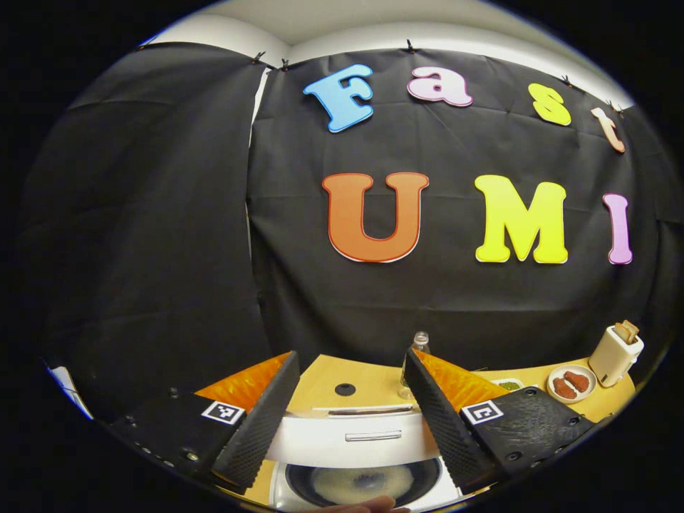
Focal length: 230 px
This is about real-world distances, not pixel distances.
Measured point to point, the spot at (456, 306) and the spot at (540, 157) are twenty-six inches apart.
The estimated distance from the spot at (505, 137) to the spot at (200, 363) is fifty-two inches.
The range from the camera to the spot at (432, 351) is twenty-six inches.
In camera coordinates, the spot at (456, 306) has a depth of twenty-five inches.
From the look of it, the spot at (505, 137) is twenty inches from the camera.
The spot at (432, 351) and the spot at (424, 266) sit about thirteen inches from each other.
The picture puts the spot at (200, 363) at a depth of twenty-three inches.
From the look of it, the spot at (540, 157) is nineteen inches from the camera.
